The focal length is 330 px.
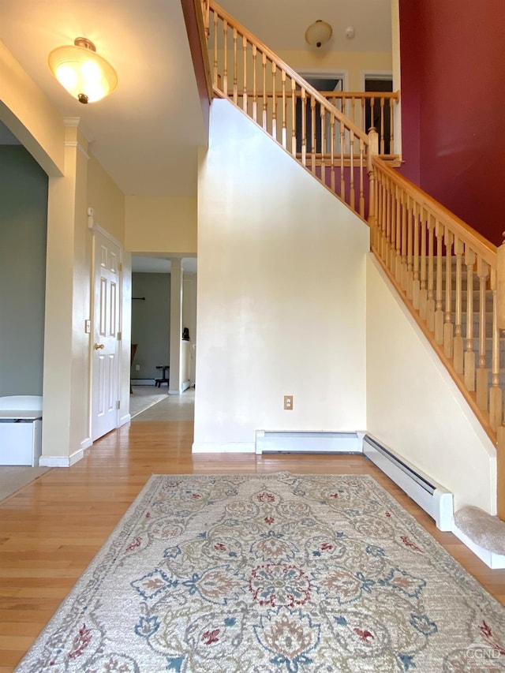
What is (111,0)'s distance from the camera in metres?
1.63

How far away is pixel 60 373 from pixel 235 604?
6.80ft

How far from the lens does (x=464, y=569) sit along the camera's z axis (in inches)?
52.2

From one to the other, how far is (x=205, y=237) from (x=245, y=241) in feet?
1.13

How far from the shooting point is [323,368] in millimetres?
2902

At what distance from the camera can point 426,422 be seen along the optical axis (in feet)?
6.35

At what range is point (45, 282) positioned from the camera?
9.05 ft

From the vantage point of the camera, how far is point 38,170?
9.44ft

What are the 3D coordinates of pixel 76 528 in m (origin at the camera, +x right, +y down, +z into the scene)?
(-0.87, 0.95, 1.65)

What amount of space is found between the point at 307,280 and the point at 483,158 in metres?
1.91

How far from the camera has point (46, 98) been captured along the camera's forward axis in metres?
2.31

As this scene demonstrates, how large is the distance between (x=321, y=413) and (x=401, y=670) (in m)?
2.01

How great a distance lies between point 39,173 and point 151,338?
5864 mm

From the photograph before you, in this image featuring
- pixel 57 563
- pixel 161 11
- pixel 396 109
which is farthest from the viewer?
pixel 396 109

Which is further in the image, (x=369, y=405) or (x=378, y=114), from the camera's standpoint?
(x=378, y=114)

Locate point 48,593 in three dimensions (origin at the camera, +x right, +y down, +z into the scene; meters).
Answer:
(-0.74, 0.93, 1.21)

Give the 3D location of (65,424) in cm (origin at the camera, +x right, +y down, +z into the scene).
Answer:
(-141, 67, 252)

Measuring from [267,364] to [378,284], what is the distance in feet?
3.69

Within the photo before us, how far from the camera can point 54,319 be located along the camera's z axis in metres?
2.54

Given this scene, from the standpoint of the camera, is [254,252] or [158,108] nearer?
[158,108]

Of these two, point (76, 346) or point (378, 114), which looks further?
point (378, 114)

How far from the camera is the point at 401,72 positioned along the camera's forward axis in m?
3.99

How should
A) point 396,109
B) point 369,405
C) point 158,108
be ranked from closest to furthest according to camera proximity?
1. point 158,108
2. point 369,405
3. point 396,109
